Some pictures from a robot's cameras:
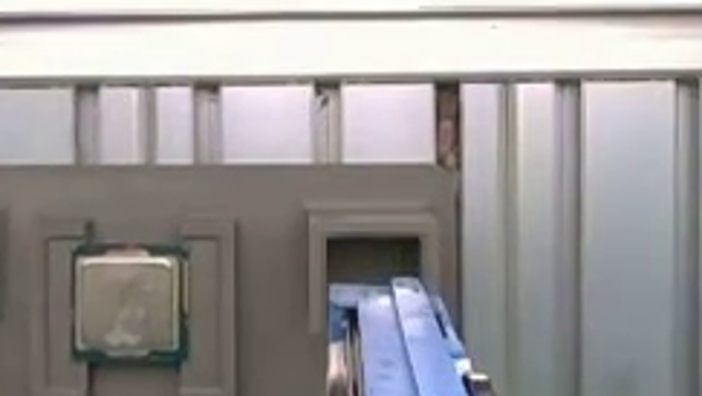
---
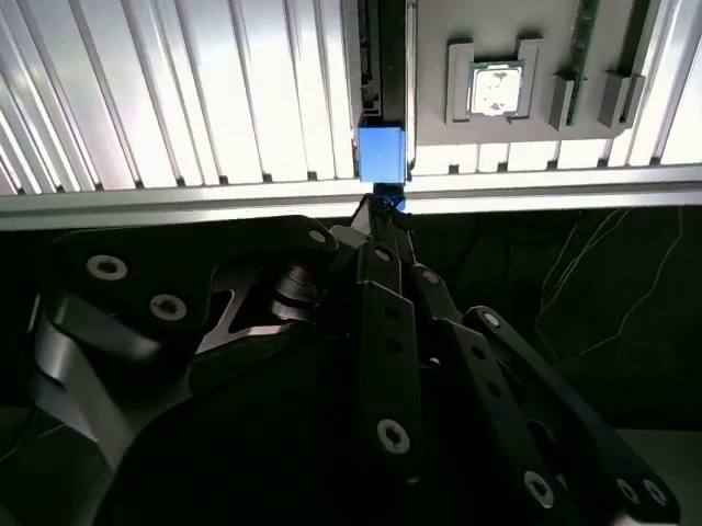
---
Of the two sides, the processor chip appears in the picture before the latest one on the left.
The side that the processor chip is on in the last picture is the right.
